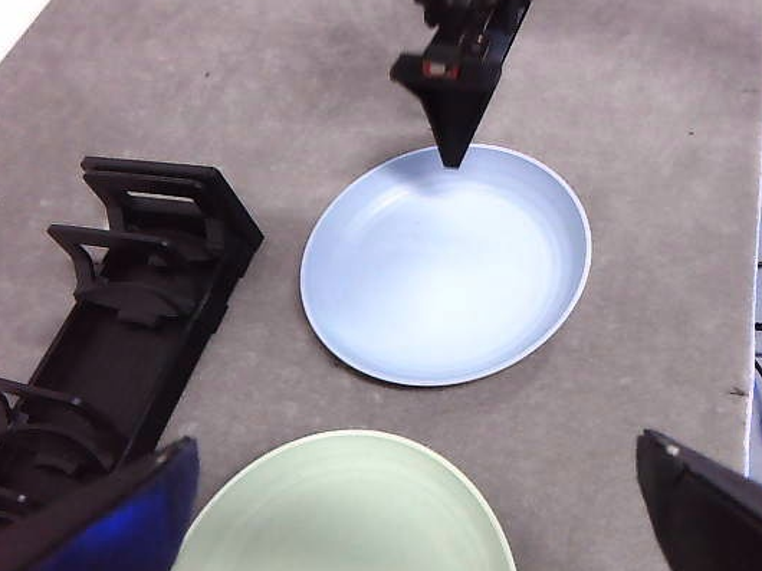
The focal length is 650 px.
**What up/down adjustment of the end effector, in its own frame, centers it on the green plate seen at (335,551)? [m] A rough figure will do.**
0.18 down

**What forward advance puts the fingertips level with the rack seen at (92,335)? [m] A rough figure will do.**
0.34

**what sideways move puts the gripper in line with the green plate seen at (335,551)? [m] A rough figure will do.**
0.05 to the left

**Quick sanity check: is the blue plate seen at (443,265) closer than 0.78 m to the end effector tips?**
Yep

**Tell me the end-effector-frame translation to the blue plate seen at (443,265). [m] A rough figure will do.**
0.02 to the right; 0.05 down; 0.34 forward

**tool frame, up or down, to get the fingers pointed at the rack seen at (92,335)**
down

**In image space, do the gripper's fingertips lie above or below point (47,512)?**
Above

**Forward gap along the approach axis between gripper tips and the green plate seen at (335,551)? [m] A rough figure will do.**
0.19

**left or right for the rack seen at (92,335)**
left

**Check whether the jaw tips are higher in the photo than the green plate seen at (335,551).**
Yep

